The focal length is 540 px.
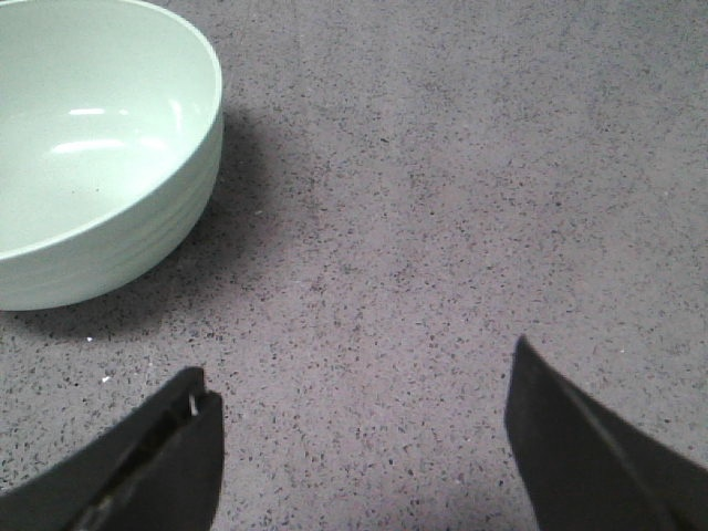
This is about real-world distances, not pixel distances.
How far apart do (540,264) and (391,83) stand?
0.632 ft

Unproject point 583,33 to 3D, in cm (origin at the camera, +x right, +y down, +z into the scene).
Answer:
(20.0, -18.8, 47.1)

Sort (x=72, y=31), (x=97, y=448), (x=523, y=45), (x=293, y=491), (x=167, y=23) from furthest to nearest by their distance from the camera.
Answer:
(x=523, y=45)
(x=72, y=31)
(x=167, y=23)
(x=293, y=491)
(x=97, y=448)

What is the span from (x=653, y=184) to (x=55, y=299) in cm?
36.1

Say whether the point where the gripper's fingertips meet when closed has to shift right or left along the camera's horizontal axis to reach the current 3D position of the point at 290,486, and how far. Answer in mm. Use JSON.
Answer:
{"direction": "left", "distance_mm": 31}

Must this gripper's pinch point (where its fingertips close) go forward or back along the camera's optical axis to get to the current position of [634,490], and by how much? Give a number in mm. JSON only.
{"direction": "back", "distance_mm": 49}

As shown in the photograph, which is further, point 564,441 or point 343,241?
point 343,241

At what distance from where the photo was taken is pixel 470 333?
29.9 centimetres

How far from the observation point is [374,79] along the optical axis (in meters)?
0.433

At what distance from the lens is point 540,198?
358mm

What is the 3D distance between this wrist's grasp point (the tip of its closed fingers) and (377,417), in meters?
0.163

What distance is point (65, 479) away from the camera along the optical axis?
2.90 inches

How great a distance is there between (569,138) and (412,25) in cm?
17.8

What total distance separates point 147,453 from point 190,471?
0.061ft

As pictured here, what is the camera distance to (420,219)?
347 millimetres

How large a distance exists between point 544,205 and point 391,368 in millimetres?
155

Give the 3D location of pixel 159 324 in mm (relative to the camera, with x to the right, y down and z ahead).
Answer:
(-105, 40, 301)

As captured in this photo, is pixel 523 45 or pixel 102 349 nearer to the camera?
pixel 102 349

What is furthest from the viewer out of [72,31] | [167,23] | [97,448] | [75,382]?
[72,31]

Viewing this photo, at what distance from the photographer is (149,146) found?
1.170 ft

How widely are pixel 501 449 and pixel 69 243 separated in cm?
21.3

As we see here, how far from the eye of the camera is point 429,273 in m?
0.323

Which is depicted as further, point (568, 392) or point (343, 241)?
point (343, 241)

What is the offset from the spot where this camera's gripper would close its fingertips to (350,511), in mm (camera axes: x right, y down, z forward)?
(-3, 84, 130)

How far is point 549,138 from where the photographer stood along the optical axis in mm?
392

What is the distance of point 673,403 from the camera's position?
0.907ft

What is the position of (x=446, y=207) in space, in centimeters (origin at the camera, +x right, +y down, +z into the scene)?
(6.2, -2.9, 35.3)
